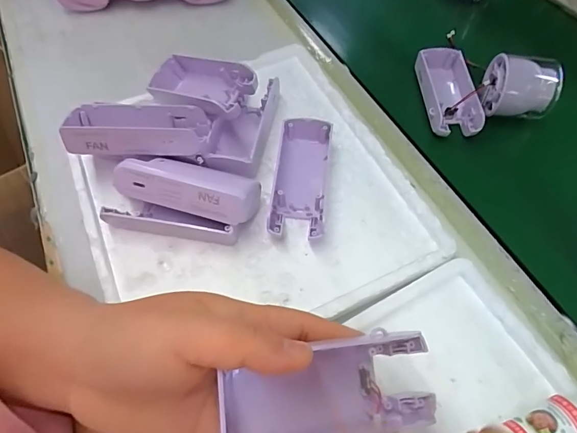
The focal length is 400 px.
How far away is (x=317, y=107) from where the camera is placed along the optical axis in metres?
0.387

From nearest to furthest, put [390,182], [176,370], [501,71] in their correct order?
[176,370] → [390,182] → [501,71]

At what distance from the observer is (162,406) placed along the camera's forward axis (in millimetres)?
190

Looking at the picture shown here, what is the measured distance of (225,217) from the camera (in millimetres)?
289

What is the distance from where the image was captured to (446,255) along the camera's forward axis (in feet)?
0.962

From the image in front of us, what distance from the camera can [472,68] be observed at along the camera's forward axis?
0.436 m

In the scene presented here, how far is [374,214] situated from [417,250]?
4.5cm

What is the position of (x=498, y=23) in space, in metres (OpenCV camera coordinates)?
(0.326, -0.300, 0.615)

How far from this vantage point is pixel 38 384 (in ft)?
0.640

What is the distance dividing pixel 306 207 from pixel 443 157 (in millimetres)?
170

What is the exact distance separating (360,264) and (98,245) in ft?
0.667

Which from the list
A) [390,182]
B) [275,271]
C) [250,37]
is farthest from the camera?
[250,37]

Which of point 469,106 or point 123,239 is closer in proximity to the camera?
point 123,239

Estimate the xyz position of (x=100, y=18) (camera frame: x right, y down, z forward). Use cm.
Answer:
(-23.3, -24.5, 49.0)

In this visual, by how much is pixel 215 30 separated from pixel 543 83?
366mm

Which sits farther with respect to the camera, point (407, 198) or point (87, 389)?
point (407, 198)

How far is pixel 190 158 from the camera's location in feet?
1.057

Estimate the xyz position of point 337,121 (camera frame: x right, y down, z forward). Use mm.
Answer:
(47, -91, 379)

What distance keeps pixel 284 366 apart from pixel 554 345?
22.7cm

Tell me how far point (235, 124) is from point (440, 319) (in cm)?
24.2

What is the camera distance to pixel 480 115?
380mm

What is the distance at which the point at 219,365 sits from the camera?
0.168 meters

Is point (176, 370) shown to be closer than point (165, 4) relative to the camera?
Yes
